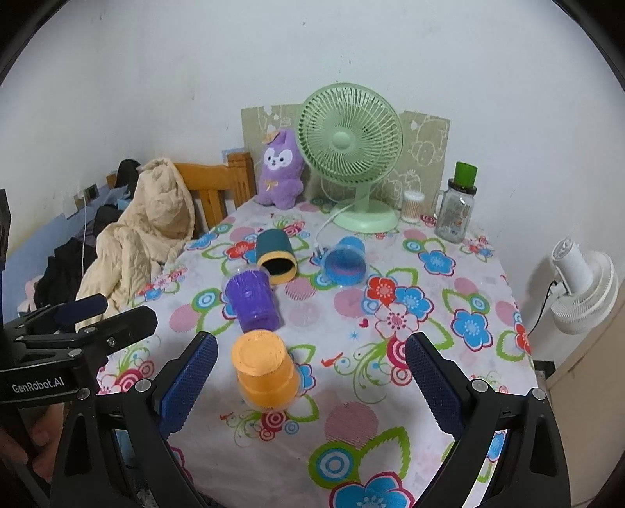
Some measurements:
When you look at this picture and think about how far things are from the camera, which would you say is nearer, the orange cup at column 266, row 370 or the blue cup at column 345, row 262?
the orange cup
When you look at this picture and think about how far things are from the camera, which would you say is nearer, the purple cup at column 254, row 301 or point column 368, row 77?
the purple cup at column 254, row 301
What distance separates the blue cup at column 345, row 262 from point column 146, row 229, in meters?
0.711 meters
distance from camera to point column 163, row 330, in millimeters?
325 millimeters
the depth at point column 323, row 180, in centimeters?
68.0 centimeters
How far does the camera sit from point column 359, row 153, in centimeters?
40.5 centimeters
